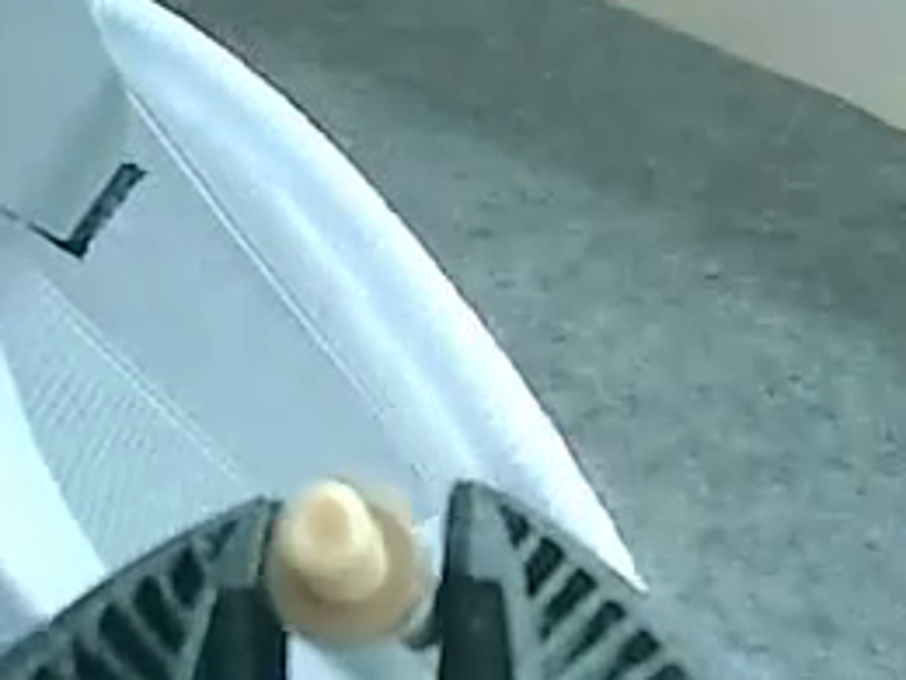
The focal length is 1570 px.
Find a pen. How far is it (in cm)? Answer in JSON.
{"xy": [339, 556], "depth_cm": 11.7}
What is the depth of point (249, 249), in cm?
15.9
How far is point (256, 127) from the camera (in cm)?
15.4
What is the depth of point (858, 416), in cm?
40.6
